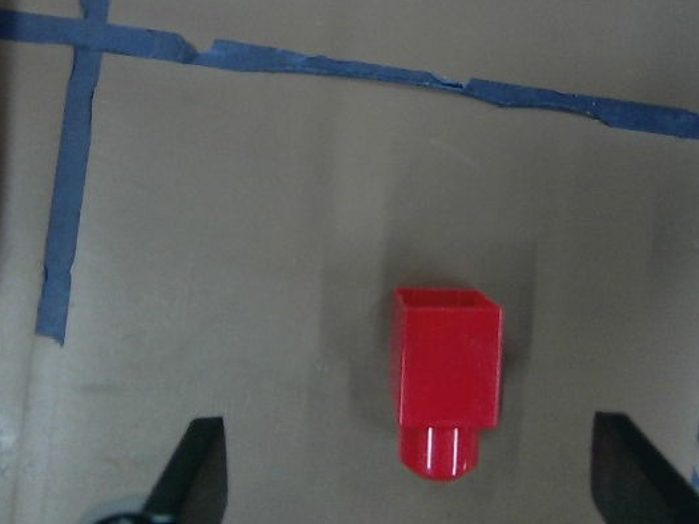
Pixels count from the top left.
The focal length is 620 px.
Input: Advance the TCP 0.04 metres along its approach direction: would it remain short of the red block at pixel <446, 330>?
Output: No
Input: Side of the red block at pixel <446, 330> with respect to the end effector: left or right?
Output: right
